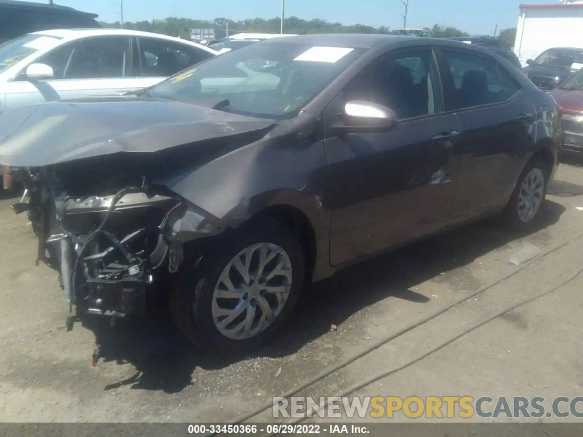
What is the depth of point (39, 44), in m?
5.992
